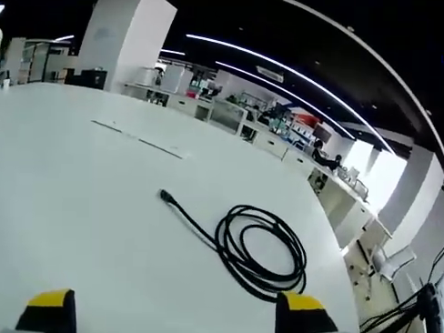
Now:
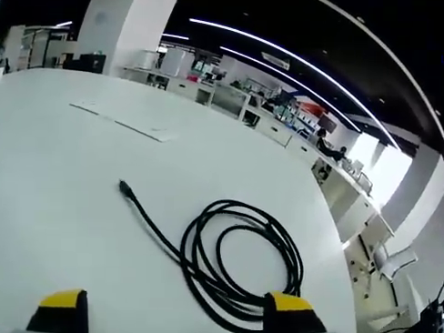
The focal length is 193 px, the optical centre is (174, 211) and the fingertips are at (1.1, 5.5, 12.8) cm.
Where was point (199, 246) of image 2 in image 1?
[229, 236]
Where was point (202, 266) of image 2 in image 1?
[233, 251]
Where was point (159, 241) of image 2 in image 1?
[199, 234]
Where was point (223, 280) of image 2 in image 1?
[251, 261]
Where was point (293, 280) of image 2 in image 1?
[299, 266]
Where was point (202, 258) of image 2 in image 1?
[232, 246]
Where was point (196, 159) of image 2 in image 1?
[211, 172]
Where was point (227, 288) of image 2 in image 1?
[254, 267]
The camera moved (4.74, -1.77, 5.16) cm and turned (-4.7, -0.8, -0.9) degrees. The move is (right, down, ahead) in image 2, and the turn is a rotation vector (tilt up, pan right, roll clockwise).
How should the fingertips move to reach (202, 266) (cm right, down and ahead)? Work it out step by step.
Same point in image 1: (233, 251)
Lens distortion: small
Corrected for the turn = (233, 251) rotated by (4.7, 0.8, 0.9) degrees = (235, 236)
Parallax in x = 235 - 202 = 33 px
Pixels from centre = 235 - 174 = 61 px
Depth = (focal length × move right - pixels from centre × move ahead) / parallax = (193 × 4.74 - 61 × 5.16) / 33 = (914.82 - 314.76) / 33 = 600.06 / 33 = 18.2 cm
Right of the camera ≈ 2.8 cm
Down from the camera ≈ 5.4 cm
From the fingertips = (right, down, depth) - fingertips = (2.8, 5.4, 18.2) - (1.1, 5.5, 12.8) = (1.7, -0.1, 5.4) cm
Between the fingers? no
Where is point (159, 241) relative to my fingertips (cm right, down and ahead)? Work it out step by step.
Same point in image 1: (199, 234)
Lens distortion: small
Corrected for the turn = (199, 234) rotated by (4.7, 0.8, 0.9) degrees = (201, 219)
Parallax in x = 201 - 159 = 42 px
Pixels from centre = 201 - 174 = 27 px
Depth = (focal length × move right - pixels from centre × move ahead) / parallax = (193 × 4.74 - 27 × 5.16) / 42 = (914.82 - 139.32) / 42 = 775.5 / 42 = 18.5 cm
Right of the camera = (x - centre x) × depth / focal length = (159 - 174) × 18.5 / 193 = -1.4 cm
Down from the camera = (y - centre y) × depth / focal length = (241 - 211) × 18.5 / 193 = 2.9 cm
From the fingertips = (right, down, depth) - fingertips = (-1.4, 2.9, 18.5) - (1.1, 5.5, 12.8) = (-2.5, -2.6, 5.7) cm
Between the fingers? no
